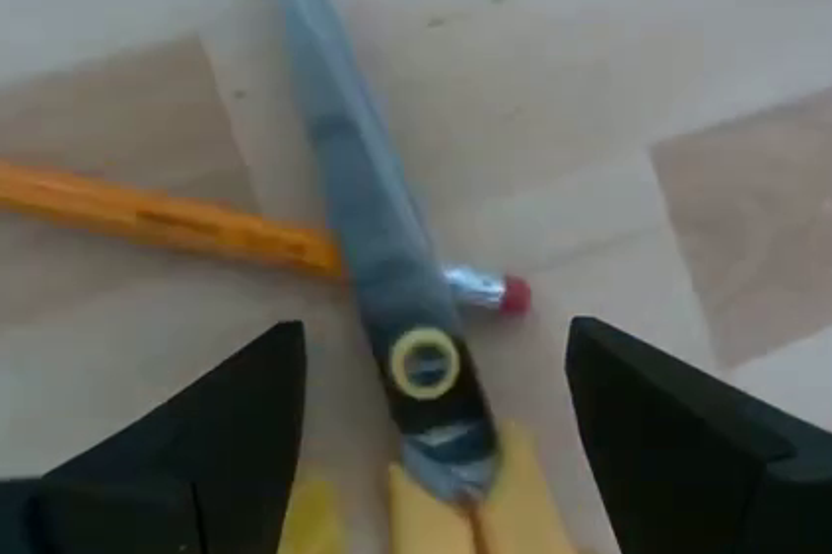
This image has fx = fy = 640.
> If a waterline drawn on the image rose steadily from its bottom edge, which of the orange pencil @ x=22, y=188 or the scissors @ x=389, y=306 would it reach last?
the orange pencil
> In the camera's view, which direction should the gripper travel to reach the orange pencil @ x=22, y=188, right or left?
left
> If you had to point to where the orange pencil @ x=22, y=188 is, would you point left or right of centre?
left
